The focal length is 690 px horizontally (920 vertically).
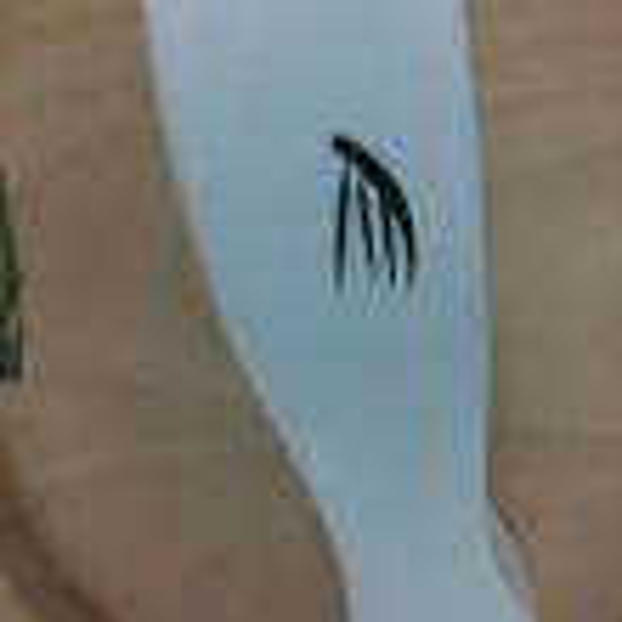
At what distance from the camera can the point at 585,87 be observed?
0.075m

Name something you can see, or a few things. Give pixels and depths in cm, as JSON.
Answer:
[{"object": "round wooden plate", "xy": [562, 381], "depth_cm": 8.3}]

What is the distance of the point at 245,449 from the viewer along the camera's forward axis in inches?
3.55

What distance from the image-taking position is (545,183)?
3.03 inches

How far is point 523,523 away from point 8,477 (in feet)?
0.221

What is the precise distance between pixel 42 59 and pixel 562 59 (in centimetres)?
5.7

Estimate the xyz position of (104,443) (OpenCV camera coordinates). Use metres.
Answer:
(-0.027, 0.013, 0.091)

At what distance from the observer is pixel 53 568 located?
0.096 meters

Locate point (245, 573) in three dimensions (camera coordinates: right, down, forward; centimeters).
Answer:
(-0.9, 2.7, 9.5)

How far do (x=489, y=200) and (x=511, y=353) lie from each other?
14mm

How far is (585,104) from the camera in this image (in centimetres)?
7.5

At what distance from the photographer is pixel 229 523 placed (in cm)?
9.3

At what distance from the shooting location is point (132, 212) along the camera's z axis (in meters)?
0.082

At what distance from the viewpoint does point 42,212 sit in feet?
0.272
